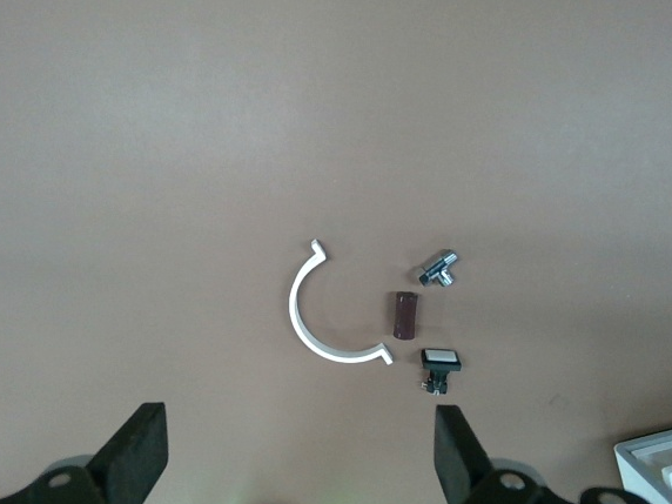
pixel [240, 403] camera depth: 676 mm
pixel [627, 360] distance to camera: 637 mm
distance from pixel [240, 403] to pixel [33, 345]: 324 mm
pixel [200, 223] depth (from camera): 626 mm
